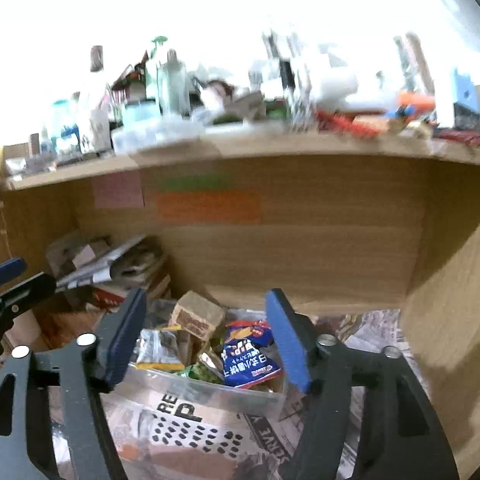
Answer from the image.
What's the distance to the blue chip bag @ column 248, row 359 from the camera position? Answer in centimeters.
approximately 25.1 cm
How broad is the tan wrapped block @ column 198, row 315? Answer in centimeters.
approximately 7.5 cm
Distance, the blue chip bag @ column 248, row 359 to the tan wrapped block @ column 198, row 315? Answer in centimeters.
approximately 11.7 cm
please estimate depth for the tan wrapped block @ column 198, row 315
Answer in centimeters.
approximately 34.7 cm
